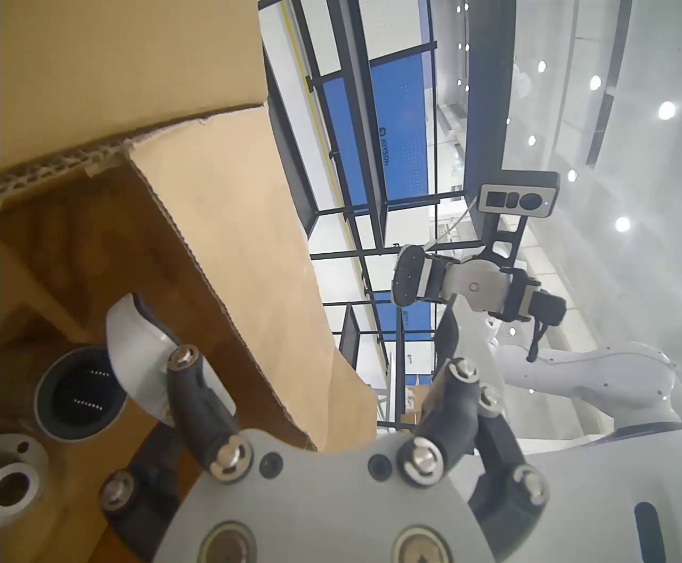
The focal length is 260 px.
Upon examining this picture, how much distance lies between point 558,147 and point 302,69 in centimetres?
551.7

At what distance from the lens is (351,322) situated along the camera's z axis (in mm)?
1664

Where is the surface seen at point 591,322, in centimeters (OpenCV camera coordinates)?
(450.8, 61.4, 404.5)

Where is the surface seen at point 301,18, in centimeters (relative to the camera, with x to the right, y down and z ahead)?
(-19.0, -210.5, 187.7)

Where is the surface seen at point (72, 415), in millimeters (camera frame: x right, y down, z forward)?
(-127, 65, 118)

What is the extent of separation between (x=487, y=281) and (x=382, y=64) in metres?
2.579

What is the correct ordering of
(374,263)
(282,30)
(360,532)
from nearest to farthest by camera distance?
1. (360,532)
2. (282,30)
3. (374,263)

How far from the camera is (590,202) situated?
164.64 inches

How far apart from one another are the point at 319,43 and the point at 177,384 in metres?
2.934

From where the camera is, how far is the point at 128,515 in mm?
61

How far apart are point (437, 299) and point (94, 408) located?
281 millimetres

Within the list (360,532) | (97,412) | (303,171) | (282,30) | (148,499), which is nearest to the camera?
(360,532)

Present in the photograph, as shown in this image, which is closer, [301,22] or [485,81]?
[485,81]

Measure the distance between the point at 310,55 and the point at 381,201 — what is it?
191.0 centimetres

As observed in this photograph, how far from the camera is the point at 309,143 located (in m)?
2.387

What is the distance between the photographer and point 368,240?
314.6 cm

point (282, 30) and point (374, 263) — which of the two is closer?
point (282, 30)

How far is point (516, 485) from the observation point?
6.1 centimetres

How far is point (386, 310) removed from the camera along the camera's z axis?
327.6 centimetres

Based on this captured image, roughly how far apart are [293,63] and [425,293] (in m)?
2.537

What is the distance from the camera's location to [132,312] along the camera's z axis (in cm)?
8.3

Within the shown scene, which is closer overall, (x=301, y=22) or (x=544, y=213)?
(x=544, y=213)

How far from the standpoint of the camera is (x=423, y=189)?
103.39 inches
